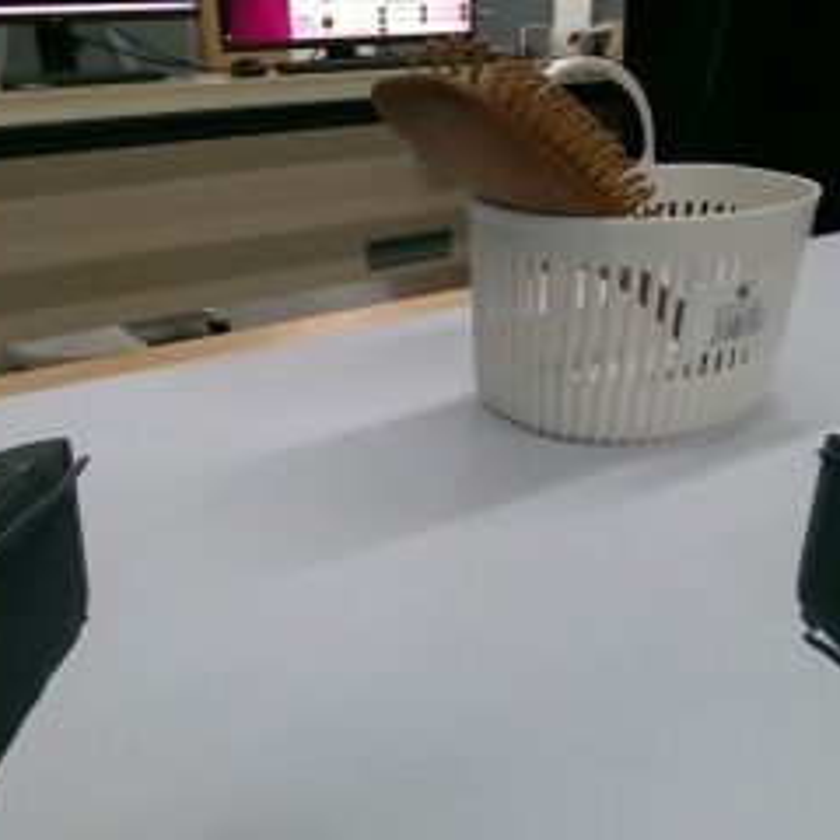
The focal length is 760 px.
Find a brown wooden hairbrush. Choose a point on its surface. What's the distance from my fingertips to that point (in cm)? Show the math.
Where the fingertips would meet: pixel (422, 470), depth ≈ 11.4 cm
Brown wooden hairbrush: pixel (488, 120), depth ≈ 26.2 cm
Ahead = object depth - fingertip depth = 26.2 - 11.4 = 14.8 cm
Right of the fingertips ≈ 3.5 cm
Down from the fingertips ≈ -11.1 cm
Total distance = √(ahead² + right² + down²) = √(14.8² + 3.5² + (-11.1)²) = 18.8 cm
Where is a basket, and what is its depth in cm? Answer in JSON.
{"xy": [631, 306], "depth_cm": 30.6}
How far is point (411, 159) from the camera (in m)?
1.562
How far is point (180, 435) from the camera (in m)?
0.367
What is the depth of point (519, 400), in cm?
34.9
